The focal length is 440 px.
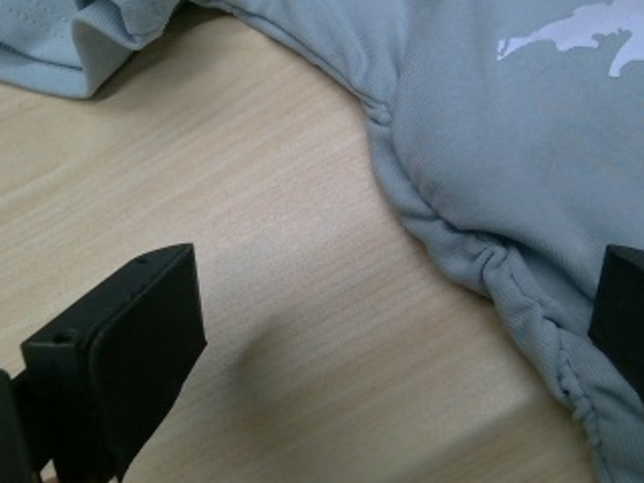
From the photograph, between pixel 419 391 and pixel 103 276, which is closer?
pixel 419 391

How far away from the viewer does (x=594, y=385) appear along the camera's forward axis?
7.7cm

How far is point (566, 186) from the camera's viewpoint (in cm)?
9.1

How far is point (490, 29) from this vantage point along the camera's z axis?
10.8 cm

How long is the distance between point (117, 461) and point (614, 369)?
8.6cm

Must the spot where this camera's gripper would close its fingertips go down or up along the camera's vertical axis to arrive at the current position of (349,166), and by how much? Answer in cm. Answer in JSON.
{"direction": "up", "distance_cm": 2.8}

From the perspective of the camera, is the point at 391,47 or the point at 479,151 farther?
the point at 391,47

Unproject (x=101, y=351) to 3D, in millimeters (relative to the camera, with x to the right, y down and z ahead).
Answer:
(-31, 15, 63)

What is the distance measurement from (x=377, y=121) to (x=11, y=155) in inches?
4.70

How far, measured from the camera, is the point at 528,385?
0.302 ft

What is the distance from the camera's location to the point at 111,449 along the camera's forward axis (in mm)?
65

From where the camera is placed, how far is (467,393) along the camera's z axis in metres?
0.095

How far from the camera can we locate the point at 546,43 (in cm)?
10.4

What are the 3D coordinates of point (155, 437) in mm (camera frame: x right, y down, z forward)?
(-39, 46, 106)

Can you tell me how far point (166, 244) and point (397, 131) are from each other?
0.070 m

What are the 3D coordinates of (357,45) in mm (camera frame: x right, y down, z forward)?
(10, -54, 120)

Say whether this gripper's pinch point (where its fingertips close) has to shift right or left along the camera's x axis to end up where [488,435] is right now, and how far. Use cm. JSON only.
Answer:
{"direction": "right", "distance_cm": 1.7}

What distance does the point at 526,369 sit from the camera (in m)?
0.092

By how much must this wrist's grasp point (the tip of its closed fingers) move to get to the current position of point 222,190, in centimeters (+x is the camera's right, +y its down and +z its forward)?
(-4.7, -2.2, 1.4)

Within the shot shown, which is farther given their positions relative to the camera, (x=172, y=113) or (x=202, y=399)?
(x=172, y=113)

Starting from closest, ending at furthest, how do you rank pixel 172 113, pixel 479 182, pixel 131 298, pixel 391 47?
pixel 131 298 < pixel 479 182 < pixel 391 47 < pixel 172 113

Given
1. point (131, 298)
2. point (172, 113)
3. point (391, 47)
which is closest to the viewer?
point (131, 298)

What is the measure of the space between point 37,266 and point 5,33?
0.084 meters

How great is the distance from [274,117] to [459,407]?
94 millimetres

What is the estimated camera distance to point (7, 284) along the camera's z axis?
13.0 cm

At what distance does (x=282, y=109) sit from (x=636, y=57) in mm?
94

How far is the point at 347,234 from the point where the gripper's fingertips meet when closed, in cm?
1.5
